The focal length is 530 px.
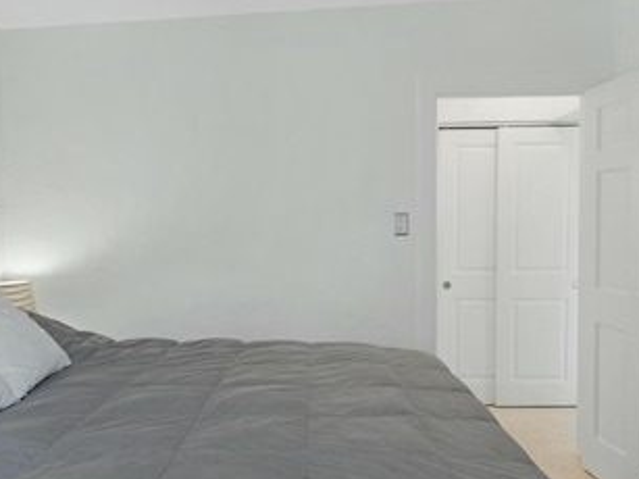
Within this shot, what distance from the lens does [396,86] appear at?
2.96 metres

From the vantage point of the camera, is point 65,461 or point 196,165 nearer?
point 65,461

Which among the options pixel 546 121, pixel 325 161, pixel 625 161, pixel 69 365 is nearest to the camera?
pixel 69 365

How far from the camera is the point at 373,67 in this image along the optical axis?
2.96 metres

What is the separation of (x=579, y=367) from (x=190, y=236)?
7.21ft

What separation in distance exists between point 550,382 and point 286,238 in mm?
2254

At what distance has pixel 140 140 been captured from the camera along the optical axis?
9.83 ft

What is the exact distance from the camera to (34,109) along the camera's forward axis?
299 centimetres

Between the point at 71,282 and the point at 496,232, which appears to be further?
the point at 496,232

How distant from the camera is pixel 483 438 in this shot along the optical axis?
1323 mm

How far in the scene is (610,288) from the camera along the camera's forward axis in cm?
263

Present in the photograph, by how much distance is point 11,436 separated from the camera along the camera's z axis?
4.06ft

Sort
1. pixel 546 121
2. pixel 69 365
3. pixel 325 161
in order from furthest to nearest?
pixel 546 121
pixel 325 161
pixel 69 365

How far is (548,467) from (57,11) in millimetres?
3562

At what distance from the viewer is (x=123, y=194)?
3012mm

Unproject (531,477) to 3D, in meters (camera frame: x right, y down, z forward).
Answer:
(0.43, 0.49, 1.13)

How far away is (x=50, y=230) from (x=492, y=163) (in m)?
2.97

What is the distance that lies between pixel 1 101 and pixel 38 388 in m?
2.08

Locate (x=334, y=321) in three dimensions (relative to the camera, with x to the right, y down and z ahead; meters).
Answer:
(0.07, 0.46, 3.01)

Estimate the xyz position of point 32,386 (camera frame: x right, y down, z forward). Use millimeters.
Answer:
(-903, 459, 1610)

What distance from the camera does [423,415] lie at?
1.46m

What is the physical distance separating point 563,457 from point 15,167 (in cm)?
350

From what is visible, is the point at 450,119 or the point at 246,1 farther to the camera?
the point at 450,119
